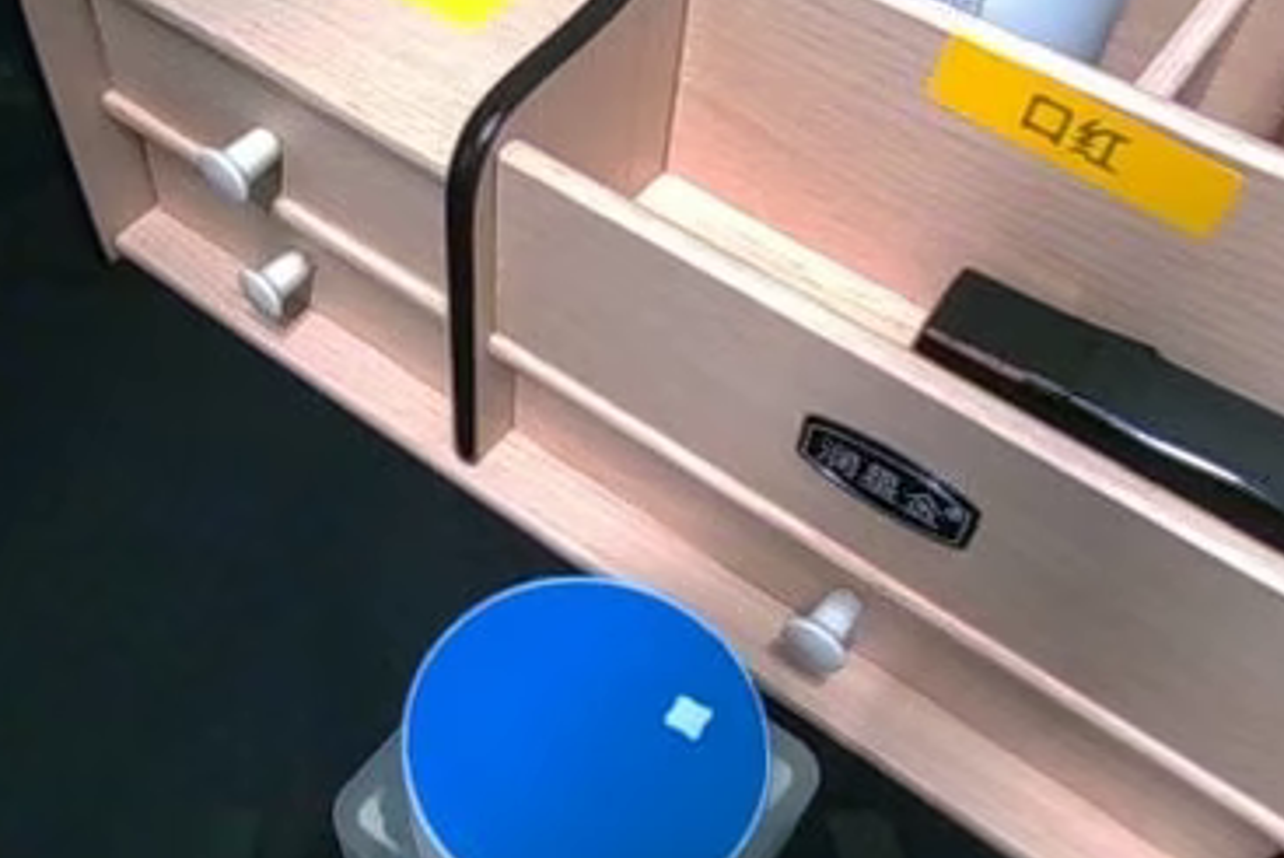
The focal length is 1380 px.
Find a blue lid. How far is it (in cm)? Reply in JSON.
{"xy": [582, 730], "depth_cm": 20.0}
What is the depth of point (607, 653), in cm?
20.7
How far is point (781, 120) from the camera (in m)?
0.25
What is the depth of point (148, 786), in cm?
25.1
